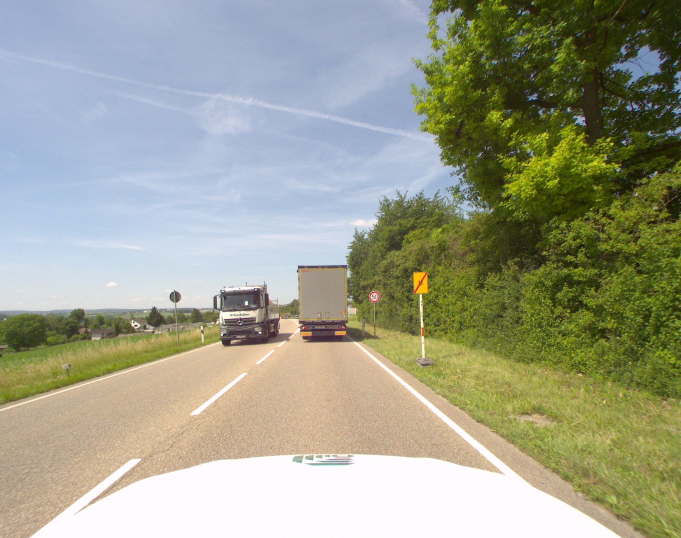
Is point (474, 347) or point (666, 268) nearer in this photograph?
point (666, 268)

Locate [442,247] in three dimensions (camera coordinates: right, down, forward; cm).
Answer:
(486, -94, 1871)

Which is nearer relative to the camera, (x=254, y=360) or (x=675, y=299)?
(x=675, y=299)

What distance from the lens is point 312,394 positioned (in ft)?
22.5

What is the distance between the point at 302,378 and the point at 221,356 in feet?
22.6

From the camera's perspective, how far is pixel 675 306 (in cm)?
647

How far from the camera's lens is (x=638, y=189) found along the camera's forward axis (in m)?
7.84

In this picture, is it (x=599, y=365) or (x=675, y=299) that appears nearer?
(x=675, y=299)

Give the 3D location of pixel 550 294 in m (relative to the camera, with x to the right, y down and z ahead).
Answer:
(5.09, 0.66, 9.51)

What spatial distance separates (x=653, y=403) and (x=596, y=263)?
4.06m

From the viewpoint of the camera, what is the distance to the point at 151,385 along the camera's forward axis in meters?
8.40

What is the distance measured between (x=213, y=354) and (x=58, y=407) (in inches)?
347

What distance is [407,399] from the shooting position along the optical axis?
6414mm

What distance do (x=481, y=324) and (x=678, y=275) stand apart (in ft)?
22.1

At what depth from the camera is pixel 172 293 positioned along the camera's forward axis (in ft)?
62.9

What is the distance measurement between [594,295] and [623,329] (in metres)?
1.29

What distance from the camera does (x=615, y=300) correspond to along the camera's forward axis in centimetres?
742

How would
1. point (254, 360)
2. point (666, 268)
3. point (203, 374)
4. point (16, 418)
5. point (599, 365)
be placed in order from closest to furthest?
point (16, 418) < point (666, 268) < point (599, 365) < point (203, 374) < point (254, 360)

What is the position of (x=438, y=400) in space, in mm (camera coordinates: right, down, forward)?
(1646, 2225, 6327)

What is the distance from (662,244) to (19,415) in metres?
11.4

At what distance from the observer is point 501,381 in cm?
767

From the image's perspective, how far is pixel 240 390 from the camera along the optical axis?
284 inches

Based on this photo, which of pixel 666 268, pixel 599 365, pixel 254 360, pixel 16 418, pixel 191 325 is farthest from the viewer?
pixel 191 325
